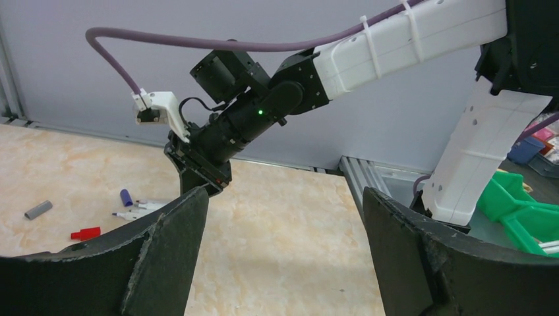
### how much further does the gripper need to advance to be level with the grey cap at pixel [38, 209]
0.117 m

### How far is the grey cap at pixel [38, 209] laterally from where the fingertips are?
left 0.345 m

